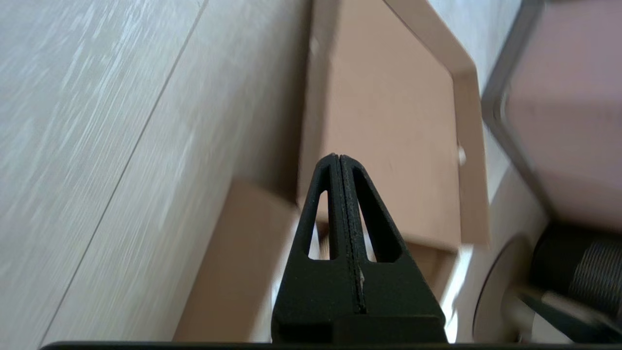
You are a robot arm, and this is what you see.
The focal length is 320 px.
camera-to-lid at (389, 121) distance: 0.343 m.
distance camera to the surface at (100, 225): 0.237 m.
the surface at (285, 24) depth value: 0.305 m.
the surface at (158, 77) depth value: 0.246 m.
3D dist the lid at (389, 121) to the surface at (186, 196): 0.218 m.
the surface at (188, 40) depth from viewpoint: 0.257 m.
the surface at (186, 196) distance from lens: 0.273 m.
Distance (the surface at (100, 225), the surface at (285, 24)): 0.239 m.
